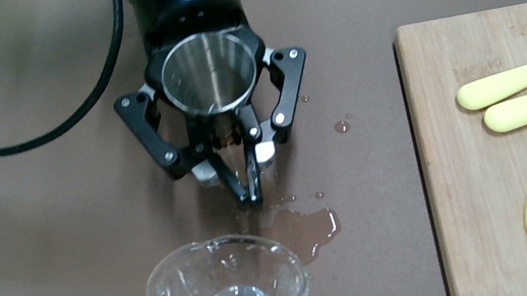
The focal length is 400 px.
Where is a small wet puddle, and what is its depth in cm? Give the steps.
Pixel: (302, 229)
Opposite edges: (278, 210), (327, 242)
Size in the image = sqrt((327 - 278)^2 + (242 - 210)^2) = 59 px
Actual size ≈ 4.6 cm
Distance = focal length * actual size / size in the image = 400 * 4.6 / 59 = 31.2 cm
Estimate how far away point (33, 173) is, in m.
0.363
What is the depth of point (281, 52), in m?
0.231
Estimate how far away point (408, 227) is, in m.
0.288
